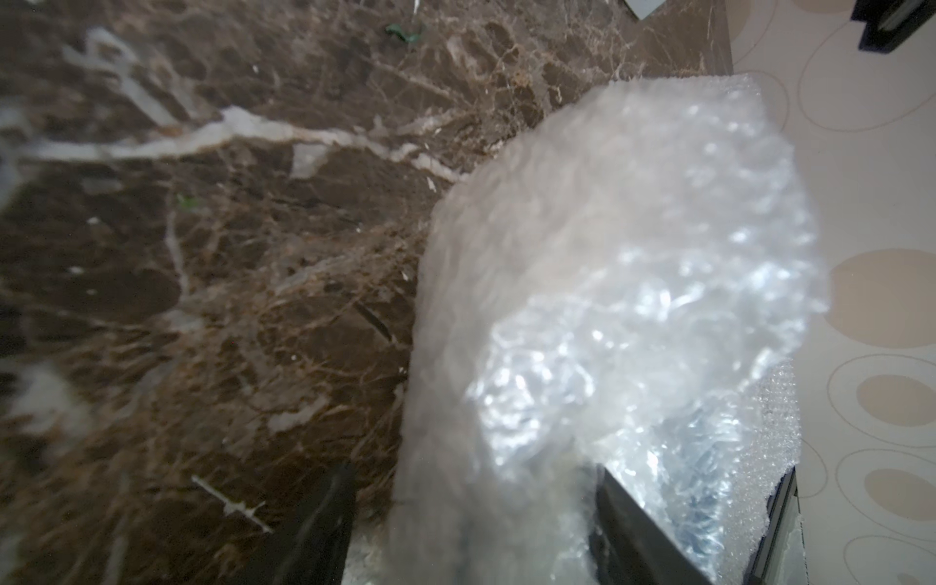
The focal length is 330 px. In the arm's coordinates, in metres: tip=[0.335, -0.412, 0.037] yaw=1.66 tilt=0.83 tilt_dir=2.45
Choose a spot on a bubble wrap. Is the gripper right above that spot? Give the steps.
Bubble wrap: at (619, 220)
Going straight down, the gripper lands at: (422, 452)
Error right in the image ≈ -0.003 m
Error up in the image ≈ 0.059 m
Image right, in the arm's axes = (cos(yaw), sin(yaw)) = (cos(1.66), sin(1.66)) = (-0.089, 0.996)
Image up, in the arm's axes = (-sin(yaw), cos(yaw)) = (-0.996, -0.089)
Move = error right × image right + error up × image up = -0.003 × (-0.089, 0.996) + 0.059 × (-0.996, -0.089) = (-0.058, -0.008) m
New position = tip + move = (0.335, -0.412) + (-0.058, -0.008) = (0.277, -0.420) m
Length of the move = √((-0.058)² + (-0.008)²) = 0.059 m
Lined up (within 0.02 m)? 0.059 ≥ 0.02, so no
